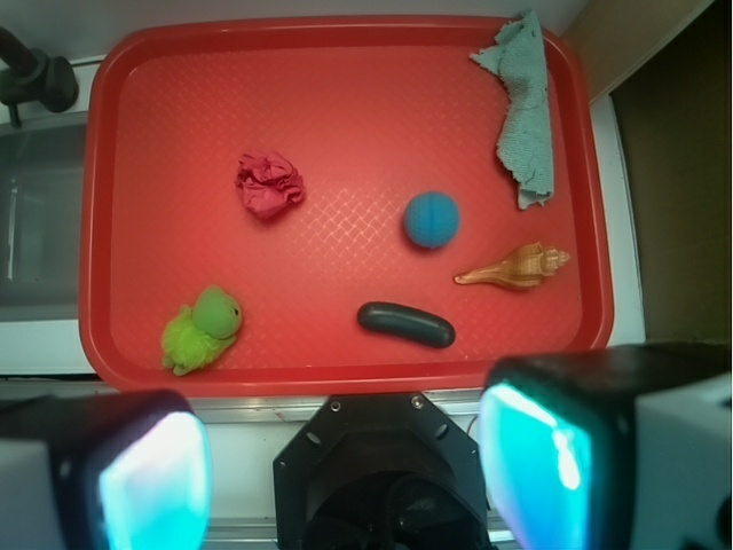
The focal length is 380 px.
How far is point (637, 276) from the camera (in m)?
0.30
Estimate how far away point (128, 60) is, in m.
0.30
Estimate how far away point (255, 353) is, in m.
0.29
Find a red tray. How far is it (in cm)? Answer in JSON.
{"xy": [344, 47], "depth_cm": 31.4}
